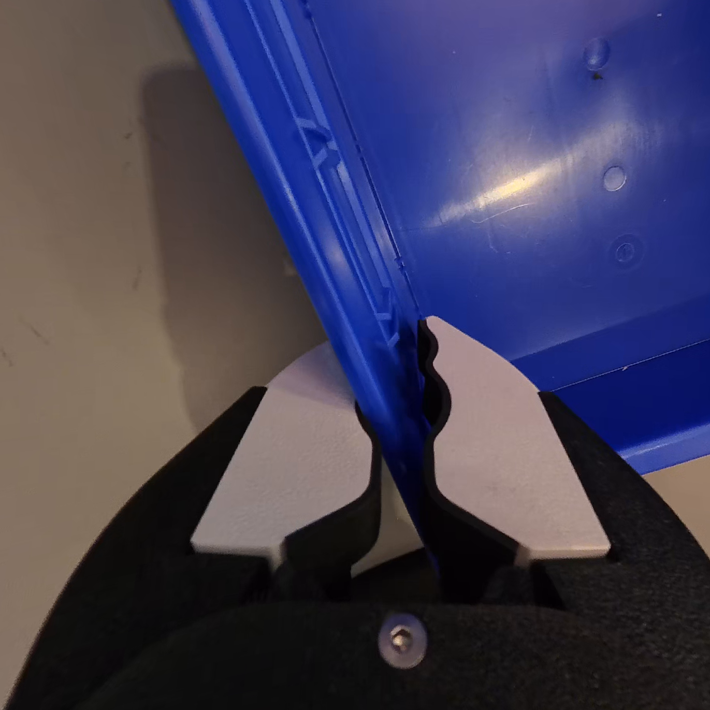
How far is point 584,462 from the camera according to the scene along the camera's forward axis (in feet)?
0.242

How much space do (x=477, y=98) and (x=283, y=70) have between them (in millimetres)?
90

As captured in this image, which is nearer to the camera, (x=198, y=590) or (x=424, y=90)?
(x=198, y=590)

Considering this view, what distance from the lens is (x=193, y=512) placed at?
2.83 inches

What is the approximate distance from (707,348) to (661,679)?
18.1 centimetres

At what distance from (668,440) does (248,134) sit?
0.169 meters

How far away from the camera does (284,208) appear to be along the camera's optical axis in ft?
0.244

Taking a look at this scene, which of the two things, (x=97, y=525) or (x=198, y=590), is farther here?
(x=97, y=525)

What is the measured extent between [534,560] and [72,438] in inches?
9.03

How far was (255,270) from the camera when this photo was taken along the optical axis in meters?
0.182

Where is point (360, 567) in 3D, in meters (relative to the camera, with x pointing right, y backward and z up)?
(0.006, -0.248, -0.123)

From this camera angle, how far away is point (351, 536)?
0.072m

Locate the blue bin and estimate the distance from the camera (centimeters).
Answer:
(583, 92), 14.3 centimeters

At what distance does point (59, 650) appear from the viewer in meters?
0.057

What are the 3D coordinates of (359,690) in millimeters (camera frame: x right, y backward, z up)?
(1, -46, -36)

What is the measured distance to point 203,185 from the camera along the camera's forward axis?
0.171 m

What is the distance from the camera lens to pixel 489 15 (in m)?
0.137
